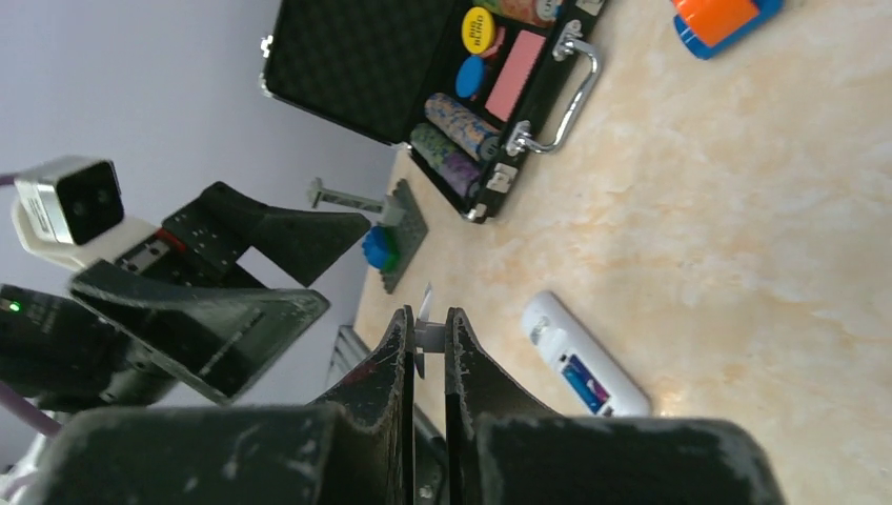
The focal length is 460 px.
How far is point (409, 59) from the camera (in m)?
0.60
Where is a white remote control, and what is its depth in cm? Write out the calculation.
Location: (568, 347)
Edge pixels: (566, 379), (600, 347)
Apparent size = √((600 - 566)² + (379 - 347)²) = 47 px
True size ≈ 3.8 cm
Distance from the camera = focal length × true size / apparent size = 460 × 3.8 / 47 = 37.2 cm
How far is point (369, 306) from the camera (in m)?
0.75
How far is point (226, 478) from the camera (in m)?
0.03
